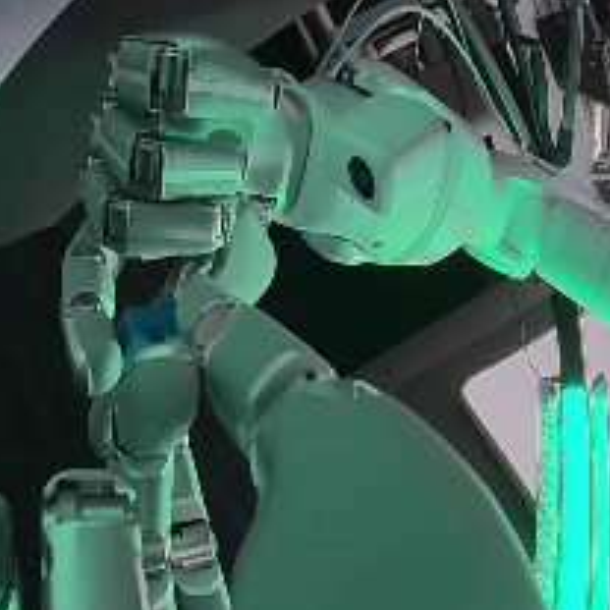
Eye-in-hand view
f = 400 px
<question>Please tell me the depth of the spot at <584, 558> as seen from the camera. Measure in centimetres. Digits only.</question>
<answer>45.7</answer>
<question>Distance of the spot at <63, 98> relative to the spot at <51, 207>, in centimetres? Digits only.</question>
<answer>29.1</answer>
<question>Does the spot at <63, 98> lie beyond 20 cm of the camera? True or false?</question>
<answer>True.</answer>
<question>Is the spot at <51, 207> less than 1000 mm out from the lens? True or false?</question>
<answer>True.</answer>
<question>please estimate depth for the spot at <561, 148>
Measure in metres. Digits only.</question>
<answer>0.596</answer>
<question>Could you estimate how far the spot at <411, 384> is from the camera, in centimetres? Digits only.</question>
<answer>282.9</answer>
